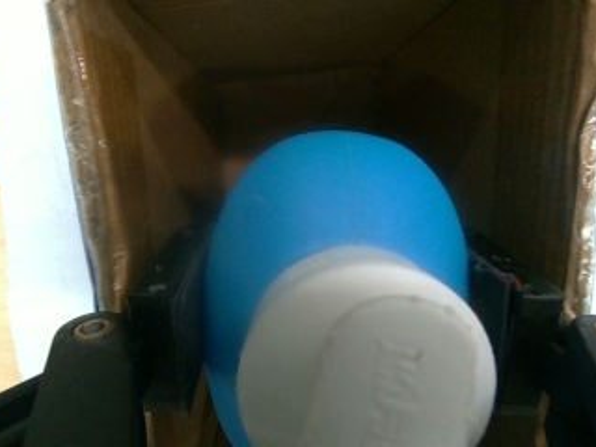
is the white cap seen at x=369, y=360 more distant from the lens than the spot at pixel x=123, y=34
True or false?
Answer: False.
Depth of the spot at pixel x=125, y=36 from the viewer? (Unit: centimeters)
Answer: That's 9.3 cm.
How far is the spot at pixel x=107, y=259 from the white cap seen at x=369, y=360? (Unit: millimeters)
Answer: Close to 56 mm.
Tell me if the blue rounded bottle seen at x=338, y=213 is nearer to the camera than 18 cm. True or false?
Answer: True.
